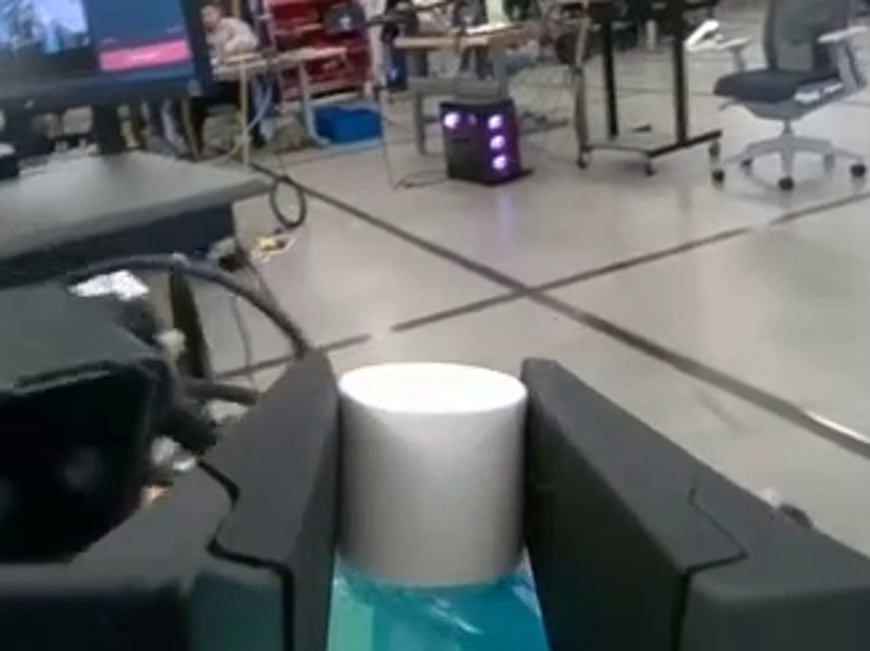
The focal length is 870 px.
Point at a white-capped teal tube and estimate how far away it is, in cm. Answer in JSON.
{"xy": [436, 641], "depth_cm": 9.2}
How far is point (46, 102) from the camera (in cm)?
98.5
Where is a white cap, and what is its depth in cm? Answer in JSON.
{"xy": [430, 446], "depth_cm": 8.9}
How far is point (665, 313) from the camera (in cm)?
294.1
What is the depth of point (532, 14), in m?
5.387
